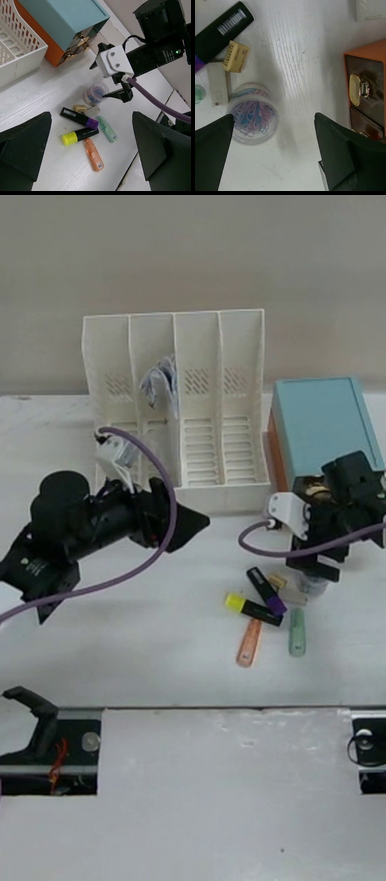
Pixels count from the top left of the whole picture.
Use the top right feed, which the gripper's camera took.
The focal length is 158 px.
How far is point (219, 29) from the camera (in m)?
0.162
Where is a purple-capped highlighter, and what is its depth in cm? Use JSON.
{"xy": [207, 43], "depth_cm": 16.2}
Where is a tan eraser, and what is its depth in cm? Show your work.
Position in the image: (236, 56)
Opposite edges: (230, 71), (240, 44)
Size in the image = √((240 − 230)² + (71 − 44)²) = 29 px
Actual size ≈ 3.2 cm
Distance from the camera = focal length × actual size ÷ size in the image = 158 × 3.2 ÷ 29 = 17.4 cm
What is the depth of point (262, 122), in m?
0.179
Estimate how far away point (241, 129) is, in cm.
17.6
